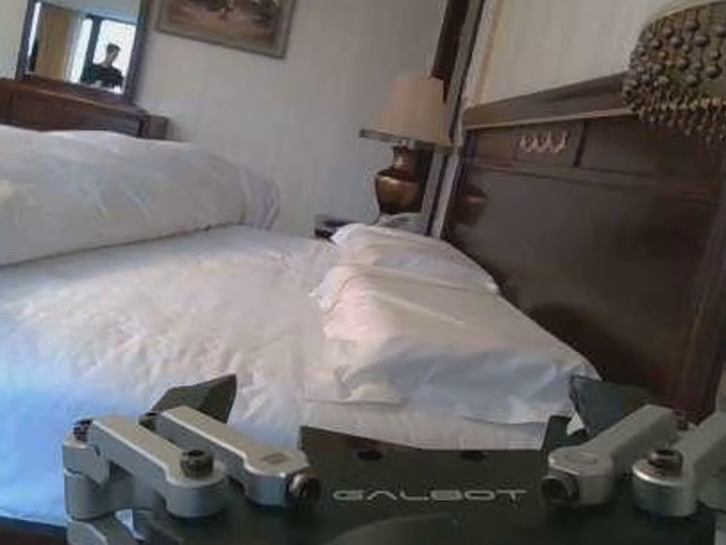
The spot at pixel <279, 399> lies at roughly 3.2 ft from the camera.
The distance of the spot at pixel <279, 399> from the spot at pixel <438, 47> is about 12.0 ft.
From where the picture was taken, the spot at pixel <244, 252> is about 6.7 ft away.
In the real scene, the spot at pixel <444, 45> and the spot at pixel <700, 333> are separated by 11.8 ft, point to point.
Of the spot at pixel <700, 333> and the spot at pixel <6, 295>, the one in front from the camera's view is the spot at pixel <700, 333>.
